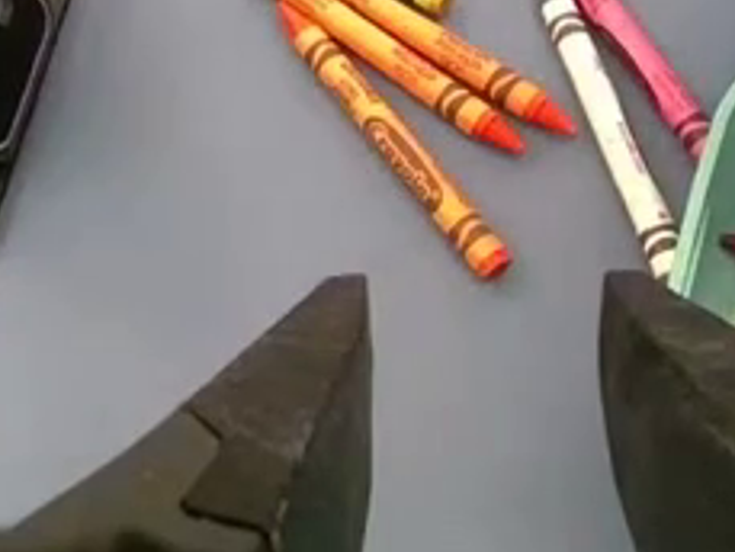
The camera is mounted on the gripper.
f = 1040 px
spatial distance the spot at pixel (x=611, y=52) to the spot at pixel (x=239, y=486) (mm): 219
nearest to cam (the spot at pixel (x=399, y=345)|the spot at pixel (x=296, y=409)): spot at pixel (x=296, y=409)
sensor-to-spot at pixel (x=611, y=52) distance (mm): 261
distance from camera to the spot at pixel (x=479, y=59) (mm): 255
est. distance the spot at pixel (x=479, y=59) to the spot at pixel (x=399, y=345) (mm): 73
